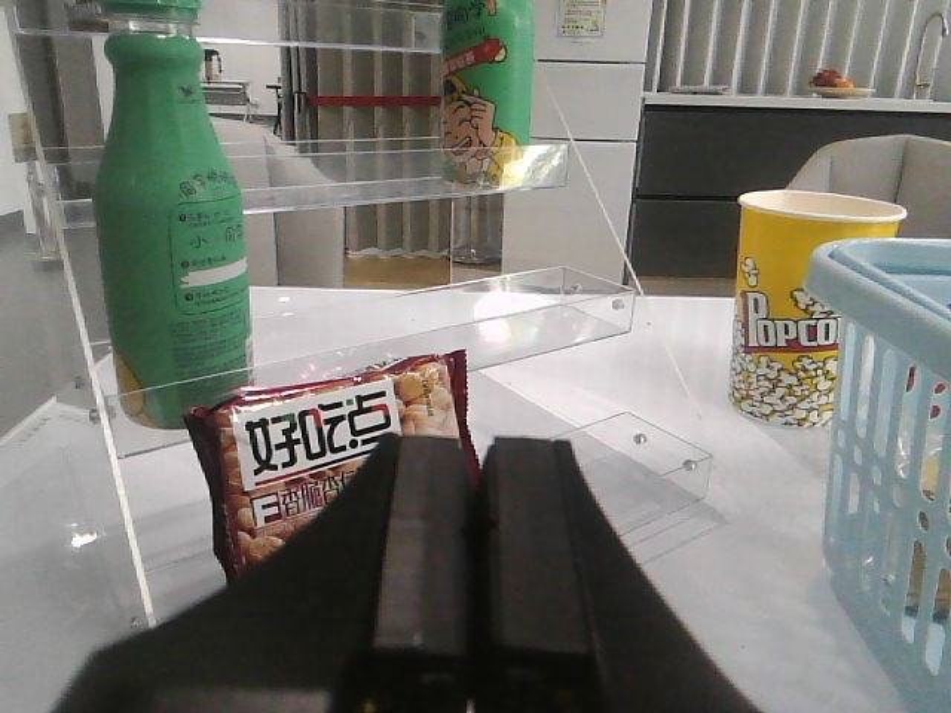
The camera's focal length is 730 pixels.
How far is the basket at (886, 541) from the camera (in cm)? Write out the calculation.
Actual size ≈ 21.0 cm
Edges: (878, 239), (878, 654)
Size in pixels = 654 - 239 = 415 px
Distance = focal length × actual size / size in pixels = 730 × 21.0 / 415 = 36.9 cm
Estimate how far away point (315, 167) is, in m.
0.429
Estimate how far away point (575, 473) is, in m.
0.105
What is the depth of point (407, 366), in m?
0.370
